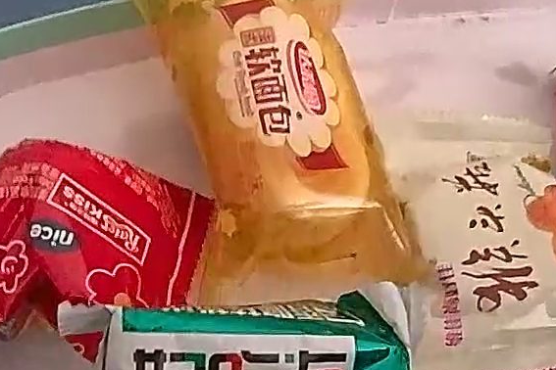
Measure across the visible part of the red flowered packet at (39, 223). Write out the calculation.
Physical size ≈ 4.2 cm
Edges: (34, 316), (44, 140)
Size in the image = sqrt((44 - 34)^2 + (316 - 140)^2) = 176 px
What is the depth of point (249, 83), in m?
0.145
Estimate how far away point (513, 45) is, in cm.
21.5
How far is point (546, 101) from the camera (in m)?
0.208
